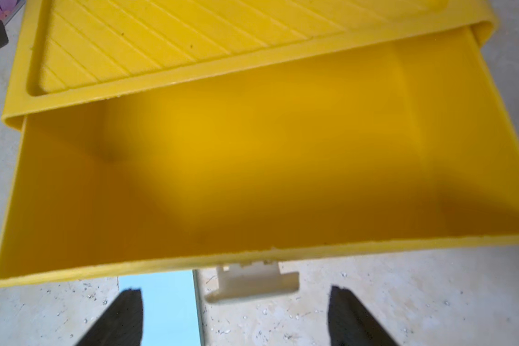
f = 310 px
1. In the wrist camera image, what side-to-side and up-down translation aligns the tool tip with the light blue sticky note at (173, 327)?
You'd go 4.9cm to the left and 18.9cm down.
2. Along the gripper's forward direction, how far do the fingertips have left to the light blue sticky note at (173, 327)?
Looks like 11.4cm.
